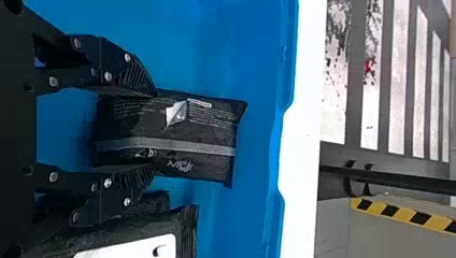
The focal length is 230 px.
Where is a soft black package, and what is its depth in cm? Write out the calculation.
Pixel: (171, 130)
Edge pixels: (160, 173), (174, 91)
Apparent size = sqrt((174 - 160)^2 + (173 - 91)^2) = 83 px
Physical size ≈ 6.5 cm
Distance = focal length * physical size / apparent size = 230 * 6.5 / 83 = 18.0 cm
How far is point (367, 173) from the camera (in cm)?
127.9
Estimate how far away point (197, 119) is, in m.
0.196
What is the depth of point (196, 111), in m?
0.195
